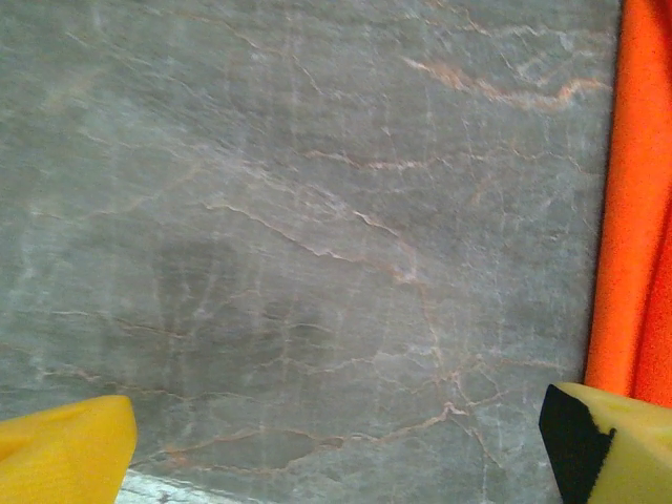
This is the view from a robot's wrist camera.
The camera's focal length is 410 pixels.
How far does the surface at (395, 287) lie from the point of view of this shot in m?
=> Approx. 0.190 m
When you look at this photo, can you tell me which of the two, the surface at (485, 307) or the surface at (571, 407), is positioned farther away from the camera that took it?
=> The surface at (485, 307)
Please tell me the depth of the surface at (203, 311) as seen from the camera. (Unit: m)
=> Approx. 0.165 m
